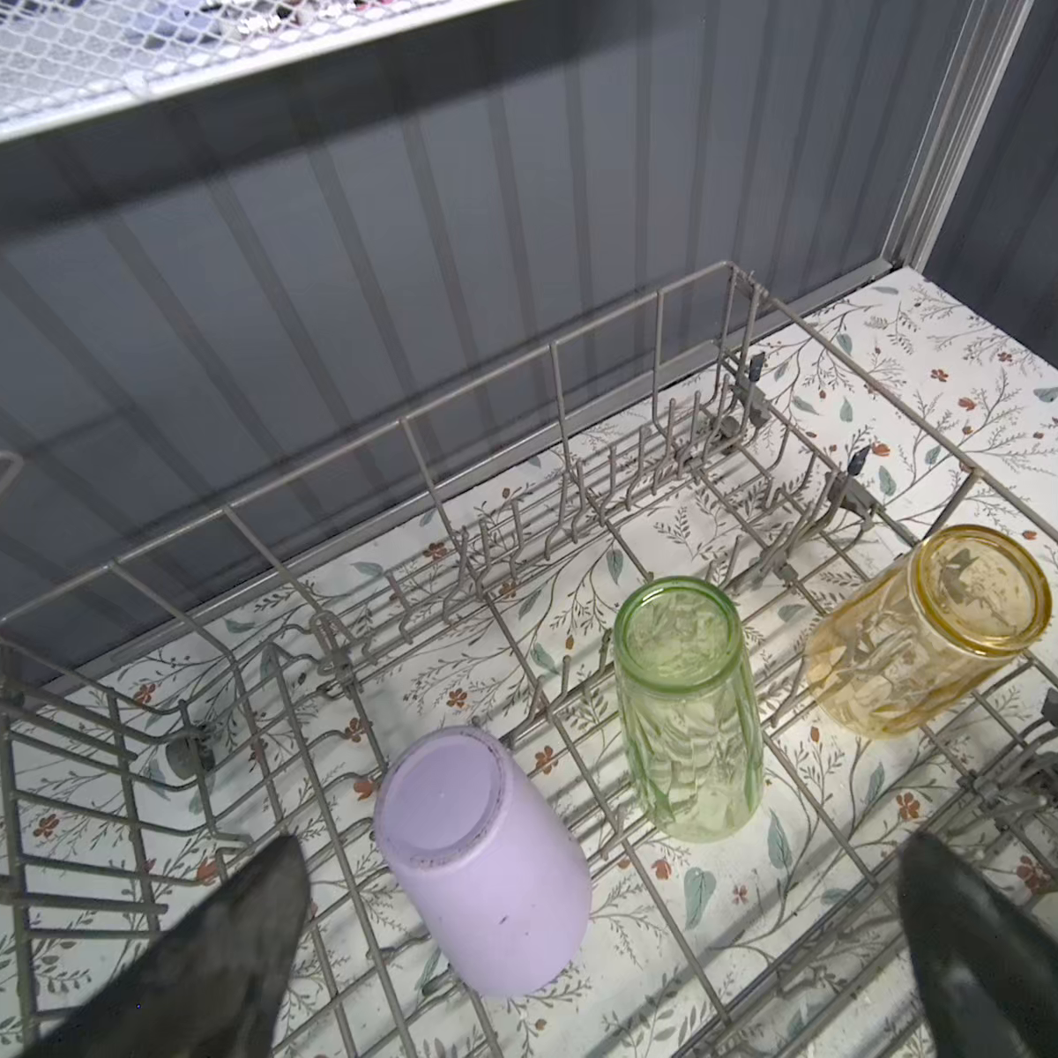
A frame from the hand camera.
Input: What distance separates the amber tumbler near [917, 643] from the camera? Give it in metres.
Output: It's about 0.282 metres away.
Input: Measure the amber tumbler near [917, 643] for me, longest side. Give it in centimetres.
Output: About 14.1 centimetres, I think.
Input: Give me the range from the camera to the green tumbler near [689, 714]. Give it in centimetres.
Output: I'd say 26.4 centimetres.
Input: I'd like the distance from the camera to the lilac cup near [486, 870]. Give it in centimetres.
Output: Around 23.7 centimetres.
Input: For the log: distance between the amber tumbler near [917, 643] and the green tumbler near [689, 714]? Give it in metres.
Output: Looks like 0.115 metres.
